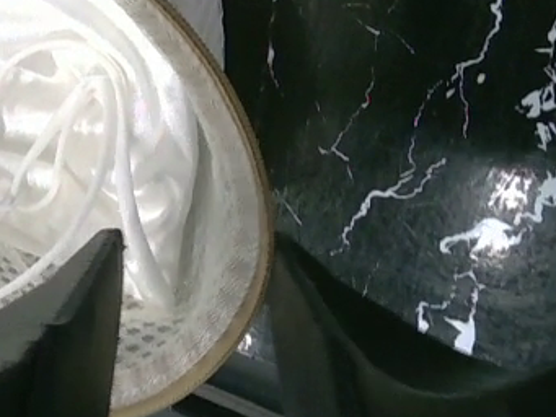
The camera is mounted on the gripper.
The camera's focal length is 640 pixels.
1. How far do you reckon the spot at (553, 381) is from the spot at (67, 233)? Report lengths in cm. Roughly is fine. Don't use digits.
nineteen centimetres
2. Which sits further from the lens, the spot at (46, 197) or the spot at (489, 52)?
the spot at (46, 197)
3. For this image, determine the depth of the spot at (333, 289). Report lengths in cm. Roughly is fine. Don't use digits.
eleven centimetres
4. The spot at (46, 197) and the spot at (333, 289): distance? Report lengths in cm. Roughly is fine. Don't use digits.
fourteen centimetres
